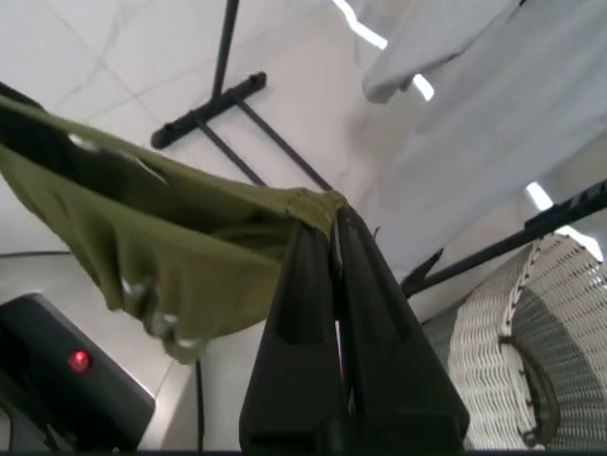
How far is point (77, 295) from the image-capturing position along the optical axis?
0.607 m

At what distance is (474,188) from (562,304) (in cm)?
44.5

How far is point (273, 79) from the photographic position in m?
1.241

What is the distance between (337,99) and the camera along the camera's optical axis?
1290 mm

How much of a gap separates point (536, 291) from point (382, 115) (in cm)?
72.5

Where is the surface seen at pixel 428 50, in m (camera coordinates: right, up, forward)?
(0.202, 0.290, 0.665)

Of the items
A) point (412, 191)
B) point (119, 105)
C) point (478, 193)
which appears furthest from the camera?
point (119, 105)

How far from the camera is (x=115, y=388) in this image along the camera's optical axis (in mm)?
585

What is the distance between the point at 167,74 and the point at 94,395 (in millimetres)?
865

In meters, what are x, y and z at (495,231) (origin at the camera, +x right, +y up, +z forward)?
(0.596, -0.009, 1.284)

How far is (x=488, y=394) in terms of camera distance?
63.2cm

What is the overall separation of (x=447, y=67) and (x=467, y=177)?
0.211 meters

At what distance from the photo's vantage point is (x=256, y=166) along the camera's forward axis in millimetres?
1097

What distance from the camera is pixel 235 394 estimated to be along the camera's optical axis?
0.864 metres

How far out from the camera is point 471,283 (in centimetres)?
116.0

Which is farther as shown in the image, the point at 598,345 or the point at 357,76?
the point at 357,76

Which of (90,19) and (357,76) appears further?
(357,76)

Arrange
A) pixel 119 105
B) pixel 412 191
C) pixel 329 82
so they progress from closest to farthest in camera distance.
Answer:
pixel 412 191, pixel 119 105, pixel 329 82

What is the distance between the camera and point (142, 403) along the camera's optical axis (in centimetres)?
58.4

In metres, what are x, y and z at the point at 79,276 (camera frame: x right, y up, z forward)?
(-0.346, -0.075, 0.613)

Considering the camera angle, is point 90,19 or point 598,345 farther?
point 90,19

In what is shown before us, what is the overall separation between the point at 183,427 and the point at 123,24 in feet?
3.546

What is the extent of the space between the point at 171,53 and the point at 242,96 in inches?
9.43
